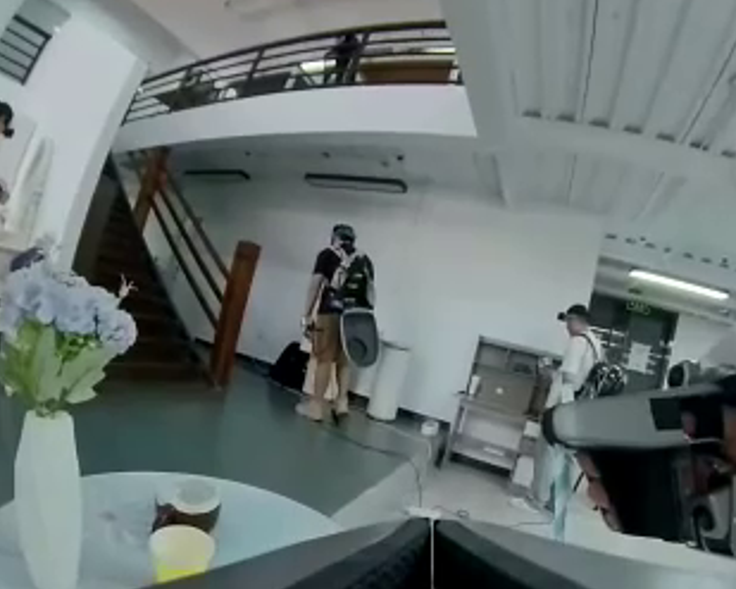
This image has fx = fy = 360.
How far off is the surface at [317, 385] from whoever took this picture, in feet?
9.2 ft.
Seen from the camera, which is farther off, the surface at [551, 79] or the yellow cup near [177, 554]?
The surface at [551, 79].
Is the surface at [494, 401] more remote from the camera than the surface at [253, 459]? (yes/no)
Yes.
